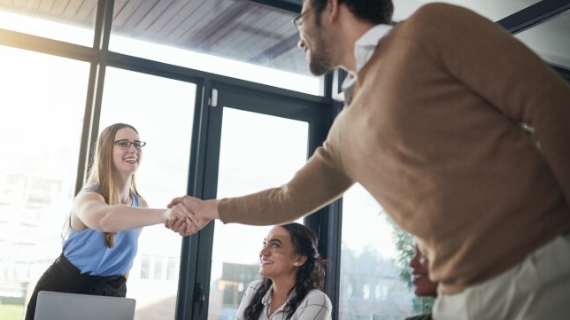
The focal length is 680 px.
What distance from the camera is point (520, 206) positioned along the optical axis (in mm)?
1125

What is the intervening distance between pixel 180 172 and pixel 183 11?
1.01m

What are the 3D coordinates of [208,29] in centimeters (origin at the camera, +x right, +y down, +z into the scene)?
(-48, -82, 429)

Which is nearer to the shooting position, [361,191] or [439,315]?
[439,315]

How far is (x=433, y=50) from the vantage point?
1.27 meters

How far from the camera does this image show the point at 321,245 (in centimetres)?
446

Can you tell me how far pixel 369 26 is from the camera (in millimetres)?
1603

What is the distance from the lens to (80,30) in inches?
154

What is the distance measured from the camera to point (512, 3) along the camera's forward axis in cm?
359

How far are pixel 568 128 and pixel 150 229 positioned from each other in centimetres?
312

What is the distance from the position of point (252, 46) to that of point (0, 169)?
171 centimetres

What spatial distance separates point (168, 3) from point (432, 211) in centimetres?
329

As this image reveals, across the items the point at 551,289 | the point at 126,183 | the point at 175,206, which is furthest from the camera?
the point at 126,183

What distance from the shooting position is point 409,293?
432 centimetres

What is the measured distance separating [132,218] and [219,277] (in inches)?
53.3

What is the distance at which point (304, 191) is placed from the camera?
1.74 meters

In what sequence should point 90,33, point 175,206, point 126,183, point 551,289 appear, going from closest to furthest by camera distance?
point 551,289 → point 175,206 → point 126,183 → point 90,33

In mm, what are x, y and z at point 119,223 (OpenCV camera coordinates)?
(-678, 260, 2775)

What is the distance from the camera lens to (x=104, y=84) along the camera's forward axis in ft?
12.8

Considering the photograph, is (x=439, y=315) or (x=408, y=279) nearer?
(x=439, y=315)

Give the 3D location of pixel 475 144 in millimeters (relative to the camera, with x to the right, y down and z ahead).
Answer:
(334, -28, 1190)

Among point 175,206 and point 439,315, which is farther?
point 175,206

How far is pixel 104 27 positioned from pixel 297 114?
1.34 meters
